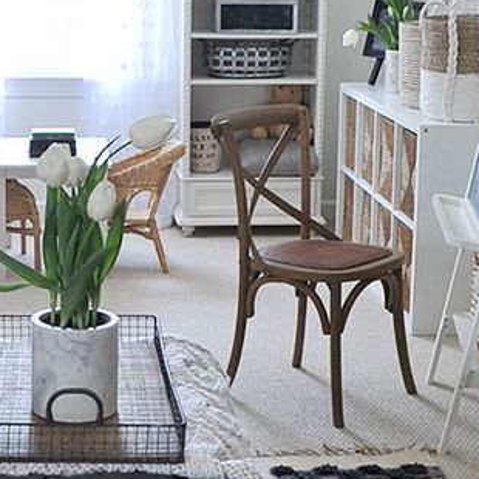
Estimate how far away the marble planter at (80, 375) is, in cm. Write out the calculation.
Endpoints: (99, 311), (98, 423)
True span ≈ 21.9 cm
Apparent span = √((99 − 98)² + (423 − 311)²) = 112 px
Focal length ≈ 1370 px
Distance from the camera = focal length × true span / apparent span = 1370 × 21.9 / 112 = 267.9 cm
